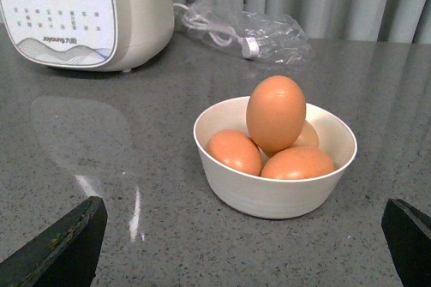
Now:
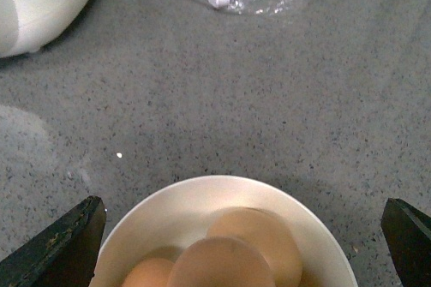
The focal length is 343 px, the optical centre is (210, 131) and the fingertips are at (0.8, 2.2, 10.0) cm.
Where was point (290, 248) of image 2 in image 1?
[312, 135]
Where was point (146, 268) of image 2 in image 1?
[221, 134]
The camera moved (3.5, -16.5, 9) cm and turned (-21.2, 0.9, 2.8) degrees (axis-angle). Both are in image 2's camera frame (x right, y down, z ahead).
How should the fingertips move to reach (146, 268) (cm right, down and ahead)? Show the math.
Match in image 1: (221, 134)
Lens distortion: small
With the camera's turn undone = (221, 134) rotated by (21.2, -0.9, -2.8) degrees = (213, 1)
Parallax in y = 1 − 268 = -267 px
Pixels from centre = 1 − 131 = -130 px
Depth = (focal length × move down − pixels from centre × move ahead) / parallax = (343 × (-16.5) − (-130) × 9) / (-267) = (-5659.5 − (-1170)) / (-267) = -4489.5 / (-267) = 16.8 cm
Right of the camera = (x − centre x) × depth / focal length = (146 − 210) × 16.8 / 343 = -3.1 cm
Down from the camera = (y − centre y) × depth / focal length = (268 − 131) × 16.8 / 343 = 6.7 cm
From the fingertips = (right, down, depth) − fingertips = (-3.1, 6.7, 16.8) − (0.8, 2.2, 10.0) = (-3.9, 4.5, 6.8) cm
Is that point where the fingertips would close? no
